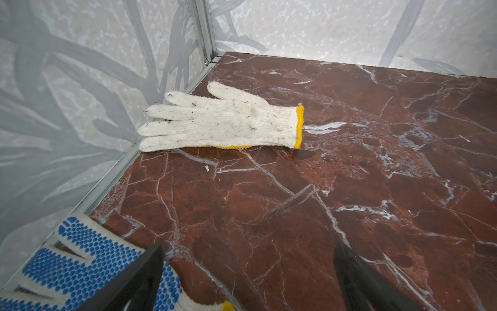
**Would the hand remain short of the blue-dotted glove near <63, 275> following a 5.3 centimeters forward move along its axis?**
no

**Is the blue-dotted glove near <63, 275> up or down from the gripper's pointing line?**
In gripper coordinates, pointing straight at the blue-dotted glove near <63, 275> requires the gripper to move down.

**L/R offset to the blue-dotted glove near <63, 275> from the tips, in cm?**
The lateral offset of the blue-dotted glove near <63, 275> from the gripper fingertips is 15.6 centimeters left.

